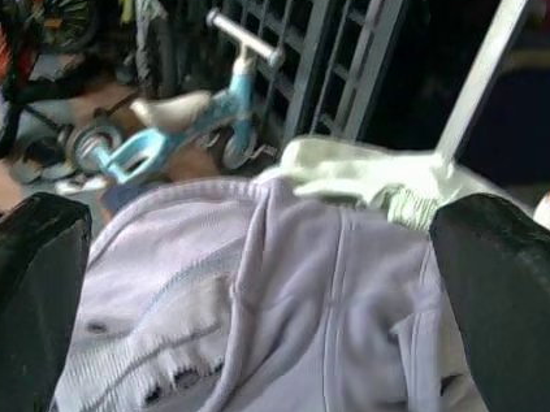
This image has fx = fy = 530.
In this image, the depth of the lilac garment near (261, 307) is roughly 23.8cm.
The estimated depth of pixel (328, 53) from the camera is 124.9cm.
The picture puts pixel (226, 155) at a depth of 142.9cm.
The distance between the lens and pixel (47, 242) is 7.6cm.
